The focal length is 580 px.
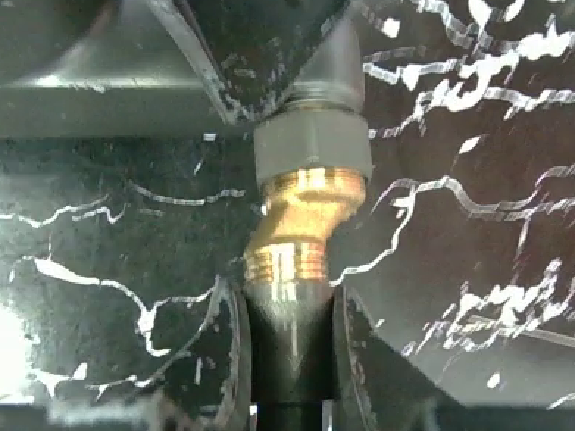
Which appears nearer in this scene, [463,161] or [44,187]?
[44,187]

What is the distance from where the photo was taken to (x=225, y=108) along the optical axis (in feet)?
0.42

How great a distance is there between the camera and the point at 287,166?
12.8 cm

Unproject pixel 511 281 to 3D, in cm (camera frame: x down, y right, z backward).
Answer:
(2.9, 9.8, -25.0)

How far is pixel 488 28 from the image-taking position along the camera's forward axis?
25.0 centimetres

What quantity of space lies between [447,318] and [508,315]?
32mm

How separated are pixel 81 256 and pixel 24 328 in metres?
0.03

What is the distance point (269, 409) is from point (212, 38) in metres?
0.07

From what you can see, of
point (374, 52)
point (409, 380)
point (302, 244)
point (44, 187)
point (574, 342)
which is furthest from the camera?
point (574, 342)

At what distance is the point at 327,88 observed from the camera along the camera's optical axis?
13.0 centimetres

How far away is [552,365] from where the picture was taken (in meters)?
0.26

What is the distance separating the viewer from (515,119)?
0.25 metres

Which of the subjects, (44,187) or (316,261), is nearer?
(316,261)

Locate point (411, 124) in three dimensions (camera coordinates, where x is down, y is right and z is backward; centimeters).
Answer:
(-3.7, 5.0, -23.3)

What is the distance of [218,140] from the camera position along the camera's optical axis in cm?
20.3

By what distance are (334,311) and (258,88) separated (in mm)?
50

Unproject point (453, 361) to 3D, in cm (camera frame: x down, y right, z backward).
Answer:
(6.1, 6.9, -23.7)

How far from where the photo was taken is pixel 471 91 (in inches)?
9.64

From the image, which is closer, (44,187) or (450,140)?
(44,187)

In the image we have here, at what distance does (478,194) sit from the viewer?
0.802 feet

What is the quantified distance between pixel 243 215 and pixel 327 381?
0.09 m

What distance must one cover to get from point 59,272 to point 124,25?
0.09 meters

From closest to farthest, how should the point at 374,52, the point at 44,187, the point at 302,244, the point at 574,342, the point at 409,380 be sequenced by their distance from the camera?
the point at 409,380, the point at 302,244, the point at 44,187, the point at 374,52, the point at 574,342
